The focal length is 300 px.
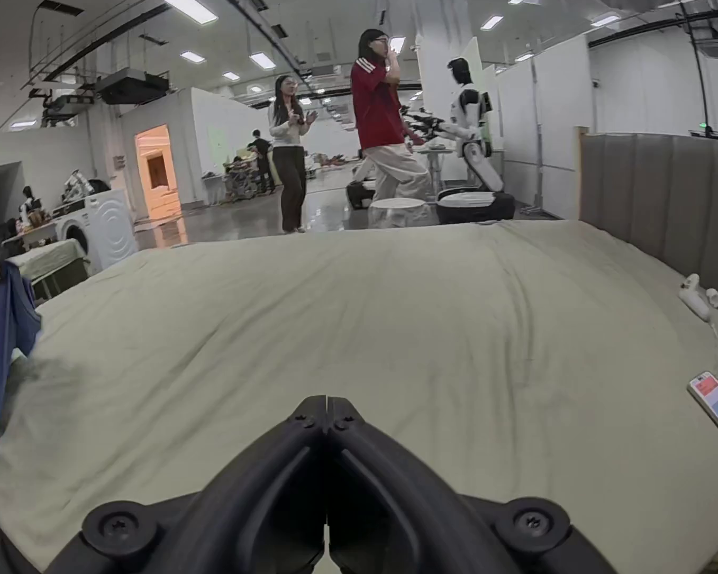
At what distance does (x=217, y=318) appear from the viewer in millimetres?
527

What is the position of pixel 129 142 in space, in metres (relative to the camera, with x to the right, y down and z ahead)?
(-5.902, -3.787, 5.696)

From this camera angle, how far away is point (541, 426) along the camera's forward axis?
0.262 metres

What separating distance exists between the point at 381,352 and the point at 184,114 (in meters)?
7.893

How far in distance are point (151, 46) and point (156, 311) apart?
31.552ft

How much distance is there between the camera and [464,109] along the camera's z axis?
2.120 meters

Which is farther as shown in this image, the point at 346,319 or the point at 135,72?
the point at 135,72

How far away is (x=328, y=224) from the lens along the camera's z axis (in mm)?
3496

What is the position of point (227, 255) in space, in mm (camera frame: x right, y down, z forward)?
(-434, -104, 931)

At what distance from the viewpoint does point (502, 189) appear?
2455mm

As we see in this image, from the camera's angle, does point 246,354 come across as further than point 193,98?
No

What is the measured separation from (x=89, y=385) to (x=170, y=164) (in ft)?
26.620

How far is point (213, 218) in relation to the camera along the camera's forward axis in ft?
16.424

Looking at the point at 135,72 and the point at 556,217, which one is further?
the point at 135,72

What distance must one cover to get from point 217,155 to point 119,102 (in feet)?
9.737

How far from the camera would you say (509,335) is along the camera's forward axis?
41.6 cm

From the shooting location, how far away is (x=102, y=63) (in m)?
4.009

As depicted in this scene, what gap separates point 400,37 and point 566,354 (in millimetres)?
7727

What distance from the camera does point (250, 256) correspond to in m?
0.893

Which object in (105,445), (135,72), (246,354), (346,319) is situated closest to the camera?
(105,445)

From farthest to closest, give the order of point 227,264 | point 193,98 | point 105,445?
point 193,98 → point 227,264 → point 105,445

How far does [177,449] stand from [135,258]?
1.159 meters

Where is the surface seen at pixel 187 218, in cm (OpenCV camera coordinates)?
(-352.2, -141.8, 543.3)
